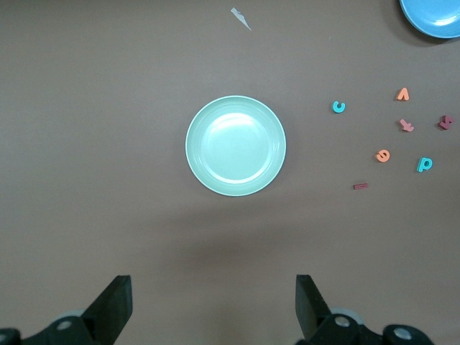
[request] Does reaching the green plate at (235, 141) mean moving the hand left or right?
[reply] Should be right.
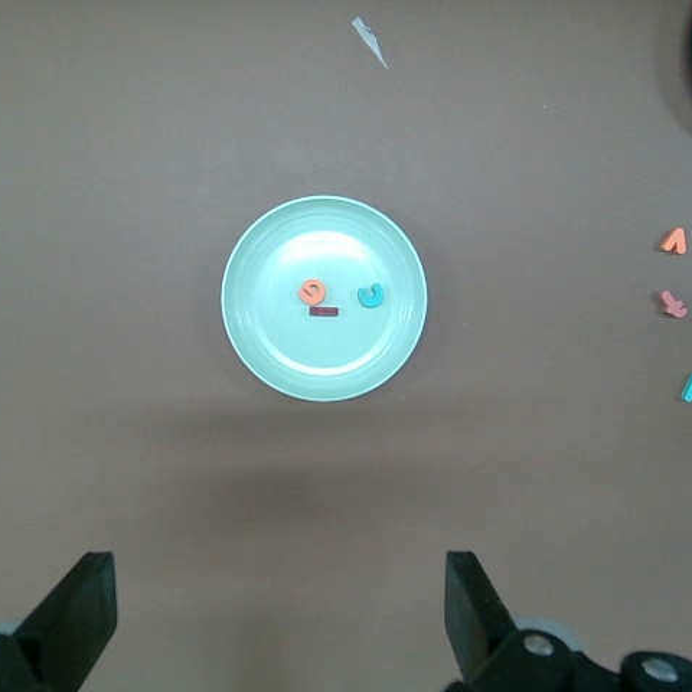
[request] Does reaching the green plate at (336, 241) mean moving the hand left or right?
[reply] Should be right.
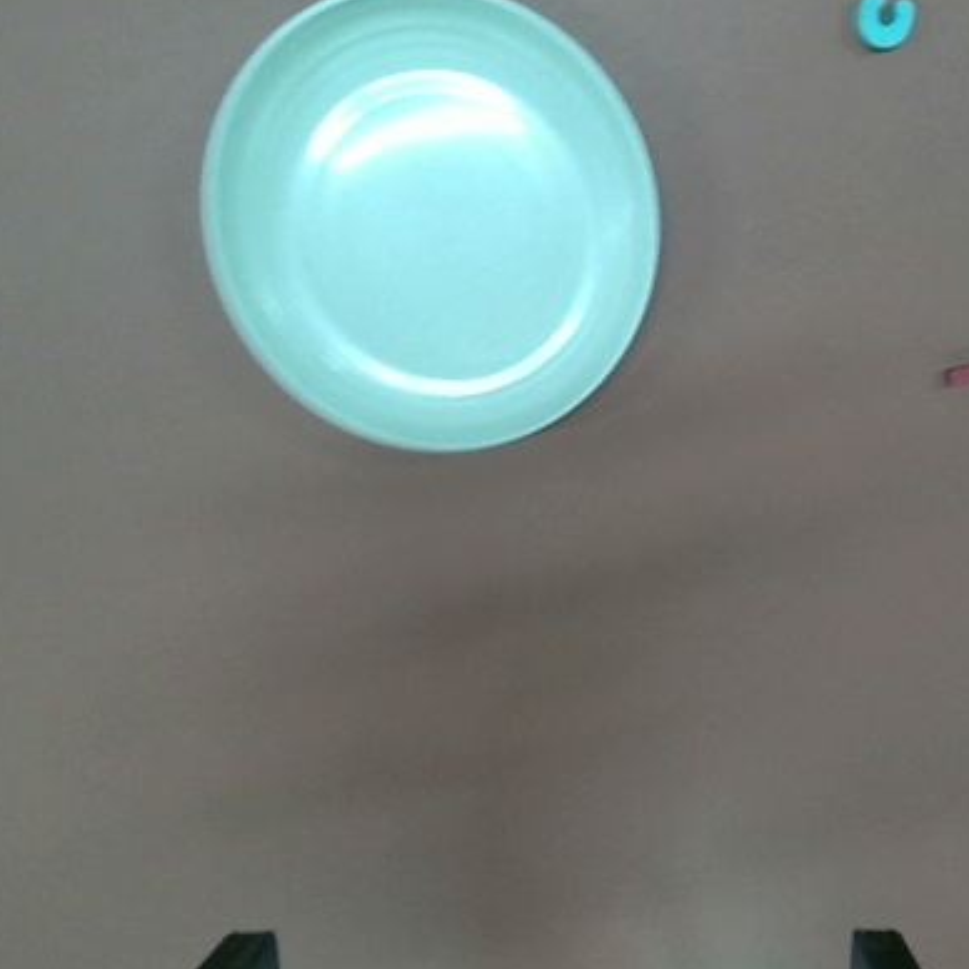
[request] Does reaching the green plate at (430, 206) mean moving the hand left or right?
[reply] Should be left.
